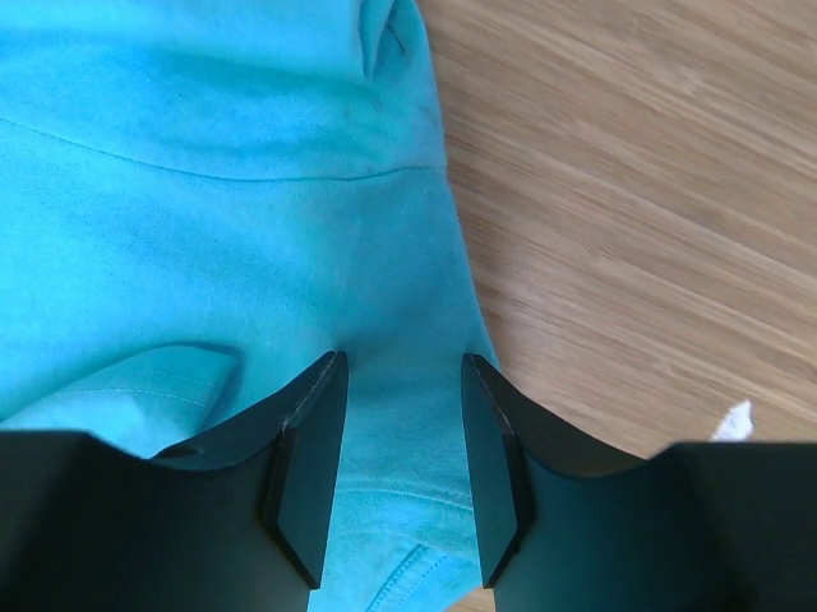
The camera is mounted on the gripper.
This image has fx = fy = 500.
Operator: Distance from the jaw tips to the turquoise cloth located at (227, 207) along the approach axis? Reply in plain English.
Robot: That'd be 27 mm.
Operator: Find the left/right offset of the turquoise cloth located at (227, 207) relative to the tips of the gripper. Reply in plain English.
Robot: My estimate is 48 mm left.
